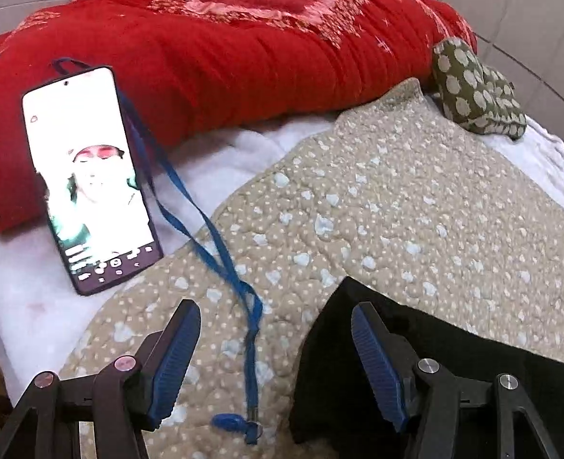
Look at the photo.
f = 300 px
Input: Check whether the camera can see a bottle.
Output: Nope
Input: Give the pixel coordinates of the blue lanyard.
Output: (x=230, y=269)
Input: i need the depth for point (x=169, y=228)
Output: 0.234 metres
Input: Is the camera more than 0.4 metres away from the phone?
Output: Nope
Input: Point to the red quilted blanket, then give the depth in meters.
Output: (x=230, y=53), 0.246 metres
